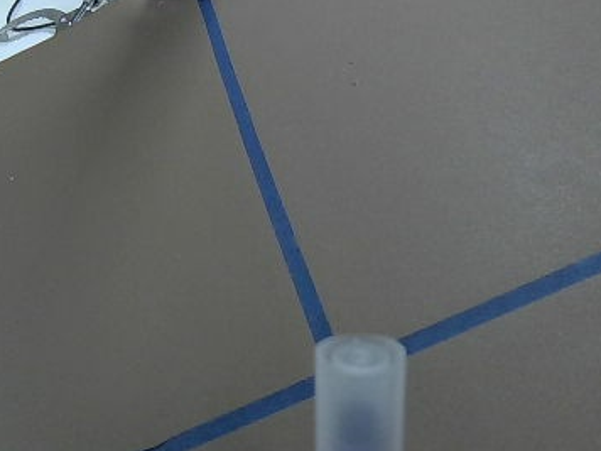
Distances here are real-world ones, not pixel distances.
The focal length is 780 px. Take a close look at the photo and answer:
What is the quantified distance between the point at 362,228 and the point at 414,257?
0.118ft

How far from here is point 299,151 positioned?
1.542 feet

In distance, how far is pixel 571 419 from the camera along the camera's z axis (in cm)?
32.8

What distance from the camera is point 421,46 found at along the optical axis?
0.49 meters

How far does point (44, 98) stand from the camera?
23.32 inches

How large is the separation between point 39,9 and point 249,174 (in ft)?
1.72

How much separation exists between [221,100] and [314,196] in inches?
4.68

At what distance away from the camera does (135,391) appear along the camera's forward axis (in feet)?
1.34

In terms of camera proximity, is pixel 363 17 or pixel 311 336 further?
pixel 363 17

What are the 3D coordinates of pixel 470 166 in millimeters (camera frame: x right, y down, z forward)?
(92, -32, 421)

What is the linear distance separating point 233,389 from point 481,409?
0.395 ft

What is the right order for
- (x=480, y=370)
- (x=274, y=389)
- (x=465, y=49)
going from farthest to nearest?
(x=465, y=49)
(x=274, y=389)
(x=480, y=370)

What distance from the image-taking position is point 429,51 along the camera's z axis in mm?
484

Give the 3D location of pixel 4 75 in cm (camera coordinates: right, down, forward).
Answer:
(-24.4, -12.4, 63.2)

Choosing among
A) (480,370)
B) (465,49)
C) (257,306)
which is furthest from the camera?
(465,49)

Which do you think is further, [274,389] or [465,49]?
[465,49]

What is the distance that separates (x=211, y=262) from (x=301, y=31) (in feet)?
0.62

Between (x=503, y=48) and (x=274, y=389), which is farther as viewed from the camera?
(x=503, y=48)

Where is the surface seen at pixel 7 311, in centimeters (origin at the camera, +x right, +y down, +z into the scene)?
(-17.7, 5.2, 47.2)

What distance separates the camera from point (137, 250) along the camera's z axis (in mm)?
466

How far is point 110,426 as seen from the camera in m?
0.40

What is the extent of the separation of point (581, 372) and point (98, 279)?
0.27m

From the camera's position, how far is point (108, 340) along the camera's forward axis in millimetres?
433
